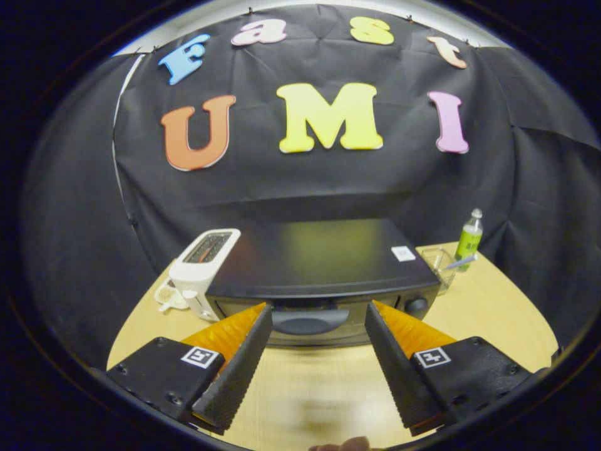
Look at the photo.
**From the camera's point of view, how much farther is the spot at pixel [441, 230] than the spot at pixel [442, 327]? I need it in millimetres. Number only.**
462

**In this picture, how far from the camera is the spot at pixel [226, 312]? I need it in millimetres. Number only.**
254

**Is the spot at pixel [345, 156] more than 300 millimetres from where the picture was taken? True or false?**
true

